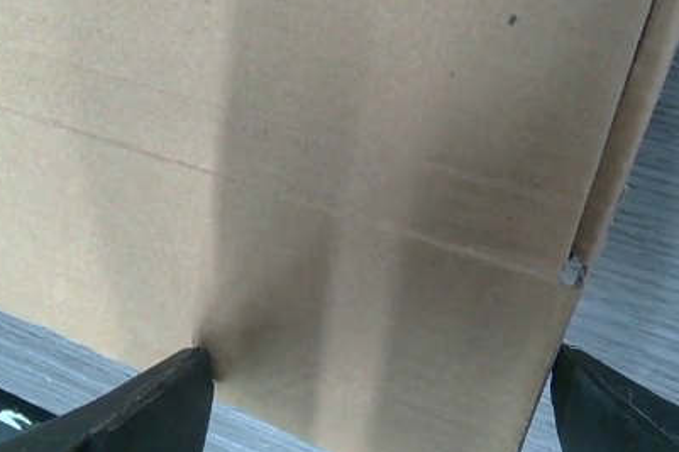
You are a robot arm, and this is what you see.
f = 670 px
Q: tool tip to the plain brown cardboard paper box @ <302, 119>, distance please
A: Around 57 millimeters
